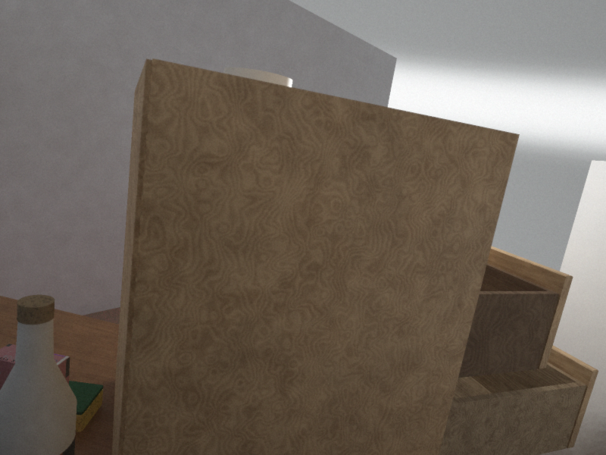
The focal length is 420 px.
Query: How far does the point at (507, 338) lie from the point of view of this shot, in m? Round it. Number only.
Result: 0.47
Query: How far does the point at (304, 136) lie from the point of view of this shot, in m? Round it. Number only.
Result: 0.30
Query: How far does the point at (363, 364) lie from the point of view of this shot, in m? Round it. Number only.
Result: 0.38
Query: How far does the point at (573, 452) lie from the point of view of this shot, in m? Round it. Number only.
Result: 0.65
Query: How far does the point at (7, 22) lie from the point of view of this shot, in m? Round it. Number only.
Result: 2.15
